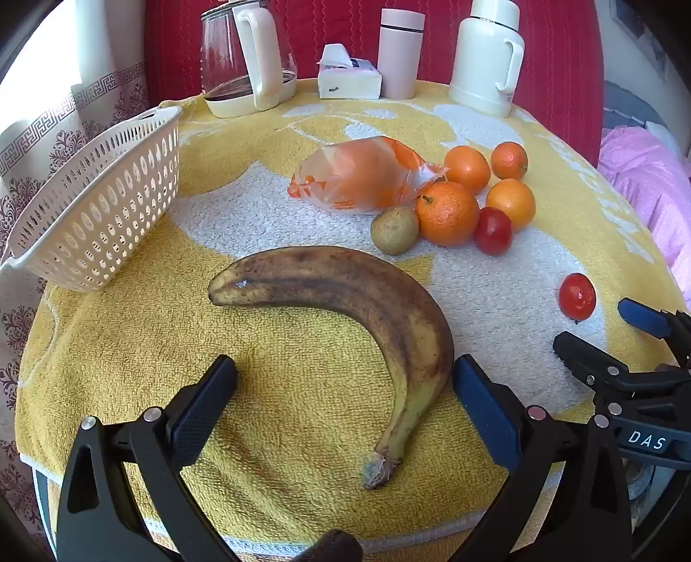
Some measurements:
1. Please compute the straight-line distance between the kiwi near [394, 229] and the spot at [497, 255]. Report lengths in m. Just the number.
0.08
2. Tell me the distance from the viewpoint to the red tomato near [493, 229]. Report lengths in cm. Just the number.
14
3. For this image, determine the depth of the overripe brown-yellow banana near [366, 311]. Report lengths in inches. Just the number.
4
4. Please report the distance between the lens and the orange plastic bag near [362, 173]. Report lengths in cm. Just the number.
13
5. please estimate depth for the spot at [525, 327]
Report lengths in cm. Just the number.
12
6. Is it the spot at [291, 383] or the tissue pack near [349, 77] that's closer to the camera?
spot at [291, 383]
